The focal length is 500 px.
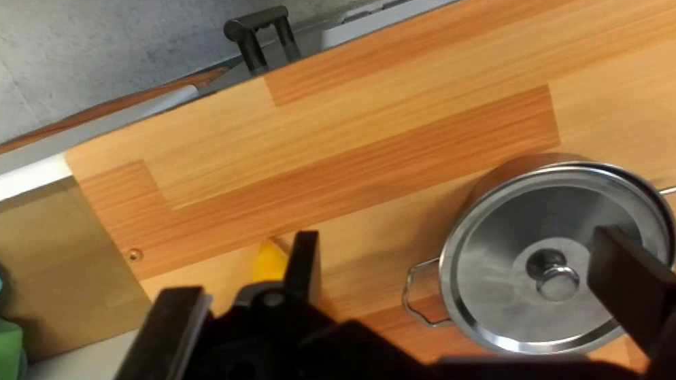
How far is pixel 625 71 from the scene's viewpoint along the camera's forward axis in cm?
20.9

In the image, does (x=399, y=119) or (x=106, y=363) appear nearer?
(x=399, y=119)

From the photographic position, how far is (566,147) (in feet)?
0.736

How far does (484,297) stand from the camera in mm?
224

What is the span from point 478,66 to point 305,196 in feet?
0.331

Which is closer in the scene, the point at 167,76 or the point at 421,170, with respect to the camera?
the point at 421,170

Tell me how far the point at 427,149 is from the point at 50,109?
31.96 inches

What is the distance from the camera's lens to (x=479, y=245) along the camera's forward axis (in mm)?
217

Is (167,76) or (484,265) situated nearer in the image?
(484,265)

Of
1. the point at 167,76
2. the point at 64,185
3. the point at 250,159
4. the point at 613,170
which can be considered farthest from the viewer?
the point at 167,76

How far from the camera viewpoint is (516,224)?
8.21 inches

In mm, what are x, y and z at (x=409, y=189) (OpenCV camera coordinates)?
(34, 0, 239)

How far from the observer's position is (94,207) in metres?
0.257

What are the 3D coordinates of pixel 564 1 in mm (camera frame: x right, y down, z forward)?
(94, -78, 201)

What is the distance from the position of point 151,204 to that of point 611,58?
223 mm

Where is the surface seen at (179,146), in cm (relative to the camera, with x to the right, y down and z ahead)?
(-7.4, -2.1, 24.2)

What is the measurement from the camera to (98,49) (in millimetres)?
807

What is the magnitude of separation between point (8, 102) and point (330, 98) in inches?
32.65

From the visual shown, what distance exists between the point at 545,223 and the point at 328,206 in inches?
3.96

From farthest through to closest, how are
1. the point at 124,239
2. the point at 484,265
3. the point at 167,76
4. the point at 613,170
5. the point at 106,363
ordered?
1. the point at 167,76
2. the point at 106,363
3. the point at 124,239
4. the point at 484,265
5. the point at 613,170

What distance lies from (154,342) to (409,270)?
0.173m

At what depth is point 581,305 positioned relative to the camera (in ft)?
0.712

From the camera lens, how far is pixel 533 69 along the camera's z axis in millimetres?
212
